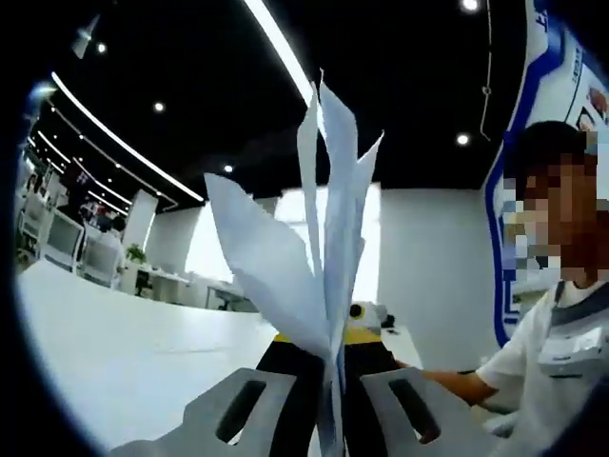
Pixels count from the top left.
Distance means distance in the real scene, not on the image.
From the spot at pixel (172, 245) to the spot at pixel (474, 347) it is 6.5 meters.
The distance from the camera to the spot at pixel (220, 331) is 0.6 meters.
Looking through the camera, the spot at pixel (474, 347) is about 1.6 meters away.
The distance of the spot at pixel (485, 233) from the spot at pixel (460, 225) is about 0.4 meters.
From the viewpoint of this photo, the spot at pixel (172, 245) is 4.2 meters away.
